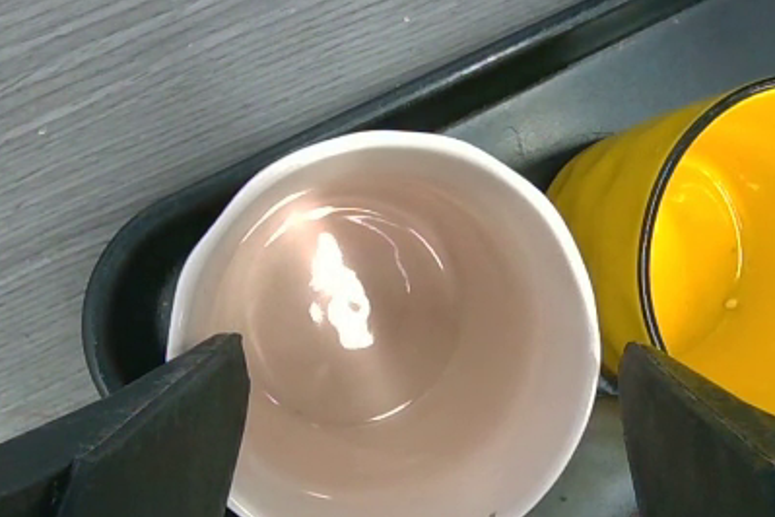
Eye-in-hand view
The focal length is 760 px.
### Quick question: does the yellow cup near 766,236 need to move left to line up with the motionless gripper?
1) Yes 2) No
1

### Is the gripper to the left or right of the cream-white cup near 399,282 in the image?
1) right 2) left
1

